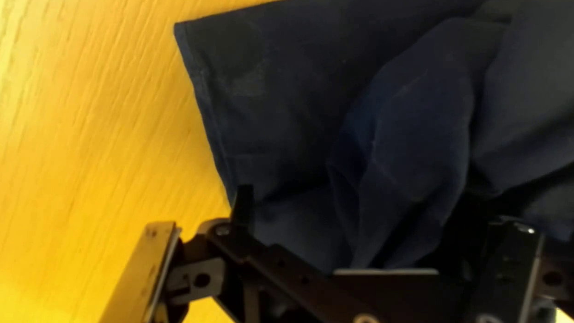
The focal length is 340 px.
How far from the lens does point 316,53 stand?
0.159 metres

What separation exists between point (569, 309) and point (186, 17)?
17.3 cm

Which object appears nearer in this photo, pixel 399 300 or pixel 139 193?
pixel 399 300

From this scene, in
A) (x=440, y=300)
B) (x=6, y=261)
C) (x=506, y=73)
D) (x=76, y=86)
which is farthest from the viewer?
(x=6, y=261)

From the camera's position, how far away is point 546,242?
110 millimetres

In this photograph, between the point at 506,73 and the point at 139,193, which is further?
the point at 139,193

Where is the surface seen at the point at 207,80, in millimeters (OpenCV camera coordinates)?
(-37, -38, 158)

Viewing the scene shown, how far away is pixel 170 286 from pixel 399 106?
0.106 meters

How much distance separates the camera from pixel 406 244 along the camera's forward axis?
5.24 inches

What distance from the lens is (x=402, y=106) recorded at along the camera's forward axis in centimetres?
13.6

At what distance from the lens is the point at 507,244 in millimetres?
98

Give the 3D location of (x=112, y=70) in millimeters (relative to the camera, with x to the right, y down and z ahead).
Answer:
(-77, -41, 151)

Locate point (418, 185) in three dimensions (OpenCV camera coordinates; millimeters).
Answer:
(50, 9, 130)

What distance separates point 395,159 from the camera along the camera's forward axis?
0.134 meters

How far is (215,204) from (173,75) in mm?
73

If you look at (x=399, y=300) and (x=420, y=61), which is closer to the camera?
(x=399, y=300)

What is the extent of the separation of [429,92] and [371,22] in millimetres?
48

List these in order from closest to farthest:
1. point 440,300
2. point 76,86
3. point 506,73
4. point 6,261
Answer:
point 440,300
point 506,73
point 76,86
point 6,261

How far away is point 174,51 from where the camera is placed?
152 millimetres

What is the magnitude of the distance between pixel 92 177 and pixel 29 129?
0.034 meters

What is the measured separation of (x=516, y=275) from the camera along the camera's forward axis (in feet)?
0.282

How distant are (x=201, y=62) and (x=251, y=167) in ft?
0.187

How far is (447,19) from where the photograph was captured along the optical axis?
146 mm
